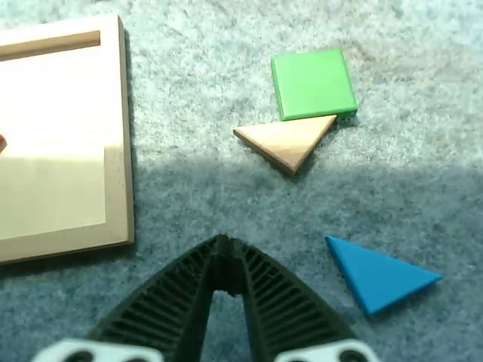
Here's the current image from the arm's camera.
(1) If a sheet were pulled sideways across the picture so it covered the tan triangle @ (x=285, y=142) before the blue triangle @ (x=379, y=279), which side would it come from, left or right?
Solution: Left
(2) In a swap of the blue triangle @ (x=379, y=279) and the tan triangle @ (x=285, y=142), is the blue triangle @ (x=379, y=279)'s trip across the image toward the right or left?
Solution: Left
